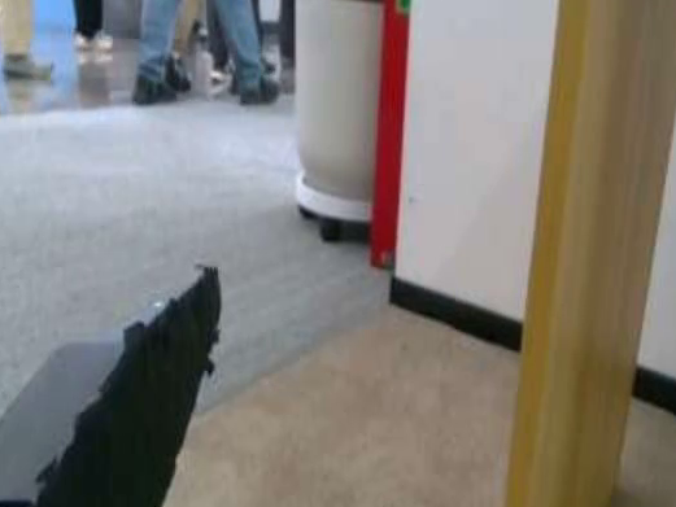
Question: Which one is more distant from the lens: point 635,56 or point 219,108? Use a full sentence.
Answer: Measured from the camera, the farther of point 635,56 and point 219,108 is point 219,108.

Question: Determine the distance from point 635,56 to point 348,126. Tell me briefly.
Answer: The Euclidean distance from point 635,56 to point 348,126 measures 1.10m.

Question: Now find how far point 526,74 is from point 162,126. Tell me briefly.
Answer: Measured in 3D, the distance from point 162,126 to point 526,74 is 2.06m.

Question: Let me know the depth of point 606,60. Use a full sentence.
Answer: From where the picture was taken, point 606,60 is about 0.49m away.

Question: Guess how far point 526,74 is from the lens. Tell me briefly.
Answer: The depth of point 526,74 is 1.13m.

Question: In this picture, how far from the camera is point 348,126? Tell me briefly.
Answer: Measured from the camera, point 348,126 is 1.63m away.

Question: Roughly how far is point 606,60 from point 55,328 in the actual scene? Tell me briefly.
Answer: As the crow flies, point 606,60 to point 55,328 is 1.06m.

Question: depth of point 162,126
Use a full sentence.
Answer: The distance from the camera to point 162,126 comes out to 2.87m.

